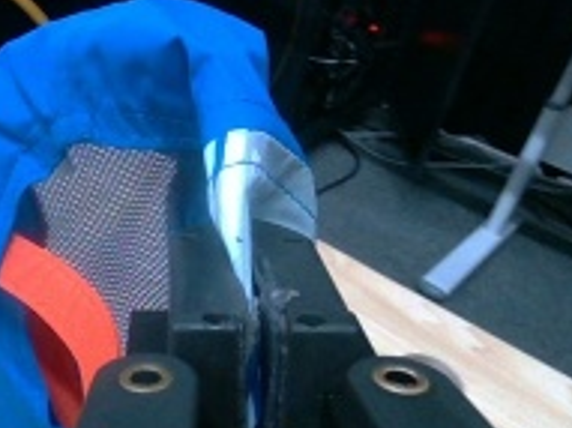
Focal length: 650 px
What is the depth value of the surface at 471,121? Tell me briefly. The surface at 471,121 sits about 208.7 centimeters away.
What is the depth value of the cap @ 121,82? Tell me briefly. The cap @ 121,82 sits about 12.5 centimeters away.
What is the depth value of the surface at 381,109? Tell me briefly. The surface at 381,109 sits about 231.0 centimeters away.
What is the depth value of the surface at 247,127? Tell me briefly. The surface at 247,127 sits about 10.9 centimeters away.
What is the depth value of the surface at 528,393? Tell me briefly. The surface at 528,393 sits about 49.9 centimeters away.
